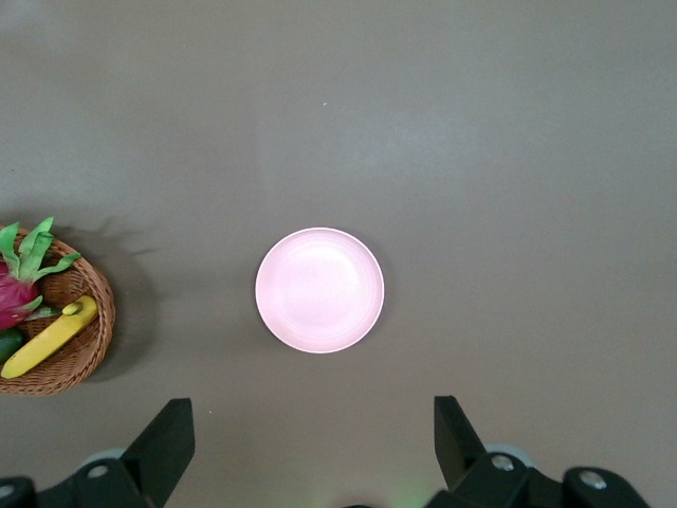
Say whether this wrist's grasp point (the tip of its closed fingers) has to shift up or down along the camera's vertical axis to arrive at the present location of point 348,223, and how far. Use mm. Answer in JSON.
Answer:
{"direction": "up", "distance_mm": 109}

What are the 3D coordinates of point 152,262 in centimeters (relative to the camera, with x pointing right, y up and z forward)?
(-29.6, -1.2, 64.2)

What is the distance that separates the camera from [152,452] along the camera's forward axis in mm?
117

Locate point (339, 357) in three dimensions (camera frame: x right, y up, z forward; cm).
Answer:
(-0.3, -16.6, 67.0)

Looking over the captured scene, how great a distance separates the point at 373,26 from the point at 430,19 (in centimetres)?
8.4

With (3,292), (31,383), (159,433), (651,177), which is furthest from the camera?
(651,177)

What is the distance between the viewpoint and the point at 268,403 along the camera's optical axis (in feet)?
2.223

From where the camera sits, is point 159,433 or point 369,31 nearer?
point 159,433

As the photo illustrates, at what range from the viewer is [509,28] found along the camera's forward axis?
0.610m

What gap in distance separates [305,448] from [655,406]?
60.3 cm

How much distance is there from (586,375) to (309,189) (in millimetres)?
556

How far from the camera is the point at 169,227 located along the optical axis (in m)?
0.636

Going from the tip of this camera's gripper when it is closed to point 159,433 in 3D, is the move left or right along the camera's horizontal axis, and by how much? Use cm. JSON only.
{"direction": "left", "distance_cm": 4.4}

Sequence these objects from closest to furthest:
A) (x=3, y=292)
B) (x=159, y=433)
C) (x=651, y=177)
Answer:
1. (x=159, y=433)
2. (x=3, y=292)
3. (x=651, y=177)

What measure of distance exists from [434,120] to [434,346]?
36.0 cm

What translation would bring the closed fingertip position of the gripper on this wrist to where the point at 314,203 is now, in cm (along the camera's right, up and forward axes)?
(-3.0, 14.0, 47.3)

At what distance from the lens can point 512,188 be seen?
64.1cm

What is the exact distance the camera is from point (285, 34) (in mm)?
604

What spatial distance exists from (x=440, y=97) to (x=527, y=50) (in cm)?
14.9

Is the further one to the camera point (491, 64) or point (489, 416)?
point (489, 416)

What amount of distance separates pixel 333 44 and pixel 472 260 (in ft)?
1.292

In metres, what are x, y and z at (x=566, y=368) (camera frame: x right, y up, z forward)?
(0.379, -0.190, 0.682)

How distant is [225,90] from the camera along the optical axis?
612 mm

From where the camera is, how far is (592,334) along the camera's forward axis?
67.5 centimetres

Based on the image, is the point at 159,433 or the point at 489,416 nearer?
the point at 159,433

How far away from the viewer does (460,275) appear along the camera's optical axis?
65.7cm

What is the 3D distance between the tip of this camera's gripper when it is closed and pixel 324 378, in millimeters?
530
